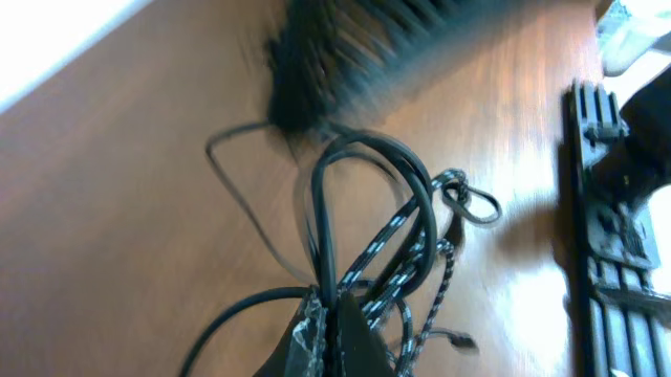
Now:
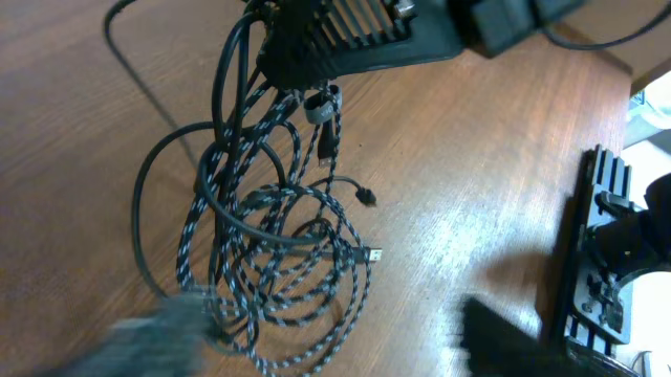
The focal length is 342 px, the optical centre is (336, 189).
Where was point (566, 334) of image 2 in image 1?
[593, 277]
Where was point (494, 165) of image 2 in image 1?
[473, 138]
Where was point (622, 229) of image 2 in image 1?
[615, 156]
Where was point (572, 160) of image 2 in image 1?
[553, 103]
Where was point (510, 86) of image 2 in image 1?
[468, 56]
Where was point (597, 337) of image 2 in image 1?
[625, 270]
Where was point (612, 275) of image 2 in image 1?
[622, 204]
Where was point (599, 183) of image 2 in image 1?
[585, 118]
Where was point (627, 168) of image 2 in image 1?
[611, 95]
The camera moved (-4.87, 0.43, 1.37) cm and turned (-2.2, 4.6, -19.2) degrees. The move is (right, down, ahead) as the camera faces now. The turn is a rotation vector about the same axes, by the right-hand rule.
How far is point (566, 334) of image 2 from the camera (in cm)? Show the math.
Same point in image 1: (593, 277)
Lens distortion: small
With the camera's turn undone = (593, 277) rotated by (2.2, -4.6, 19.2) degrees = (512, 329)
Parallax in x = 512 − 566 = -54 px
Pixels from centre = 512 − 336 = 176 px
Depth = (focal length × move right − pixels from centre × move ahead) ÷ parallax = (342 × (-4.87) − 176 × 1.37) ÷ (-54) = (-1665.54 − 241.12) ÷ (-54) = -1906.66 ÷ (-54) = 35.3 cm
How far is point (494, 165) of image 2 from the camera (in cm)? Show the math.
Same point in image 1: (473, 138)
Lens distortion: small
With the camera's turn undone = (473, 138) rotated by (2.2, -4.6, 19.2) degrees = (454, 169)
Parallax in x = 454 − 494 = -40 px
Pixels from centre = 454 − 336 = 118 px
Depth = (focal length × move right − pixels from centre × move ahead) ÷ parallax = (342 × (-4.87) − 118 × 1.37) ÷ (-40) = (-1665.54 − 161.66) ÷ (-40) = -1827.2 ÷ (-40) = 45.7 cm
